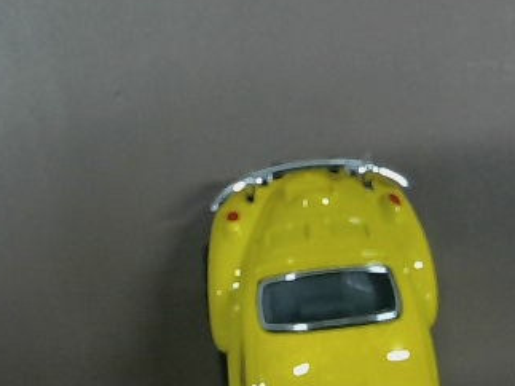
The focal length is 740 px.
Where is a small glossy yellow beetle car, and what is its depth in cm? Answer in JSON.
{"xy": [324, 297], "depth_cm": 13.9}
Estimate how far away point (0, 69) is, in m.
0.164
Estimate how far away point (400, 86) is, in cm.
16.4
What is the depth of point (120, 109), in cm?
16.5
